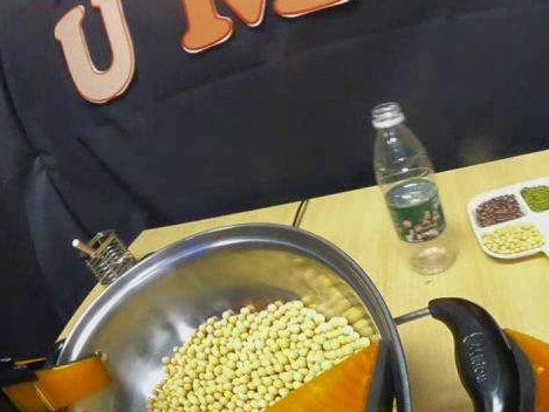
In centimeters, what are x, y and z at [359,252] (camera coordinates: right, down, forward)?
(11.9, 7.5, 51.9)

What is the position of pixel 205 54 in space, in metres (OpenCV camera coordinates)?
(-0.160, -0.317, 0.678)

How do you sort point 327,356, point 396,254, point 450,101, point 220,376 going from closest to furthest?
point 327,356
point 220,376
point 396,254
point 450,101

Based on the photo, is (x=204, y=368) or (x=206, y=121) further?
(x=206, y=121)

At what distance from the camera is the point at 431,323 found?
1.165ft

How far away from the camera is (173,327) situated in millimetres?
286

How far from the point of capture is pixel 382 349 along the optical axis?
0.128 meters

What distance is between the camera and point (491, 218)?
0.417 meters

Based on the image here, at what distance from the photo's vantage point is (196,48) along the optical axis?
674 mm

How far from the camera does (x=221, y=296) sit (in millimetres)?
280

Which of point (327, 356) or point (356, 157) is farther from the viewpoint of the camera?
point (356, 157)

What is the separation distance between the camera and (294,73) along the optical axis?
65.2cm

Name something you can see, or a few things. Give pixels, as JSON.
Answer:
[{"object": "water bottle", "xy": [411, 189]}]

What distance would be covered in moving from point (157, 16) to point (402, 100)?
54.1 centimetres

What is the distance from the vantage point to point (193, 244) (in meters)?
0.270

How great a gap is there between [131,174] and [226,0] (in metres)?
0.514

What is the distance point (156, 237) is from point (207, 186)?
18.0 centimetres

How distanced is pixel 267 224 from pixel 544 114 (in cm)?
61.7
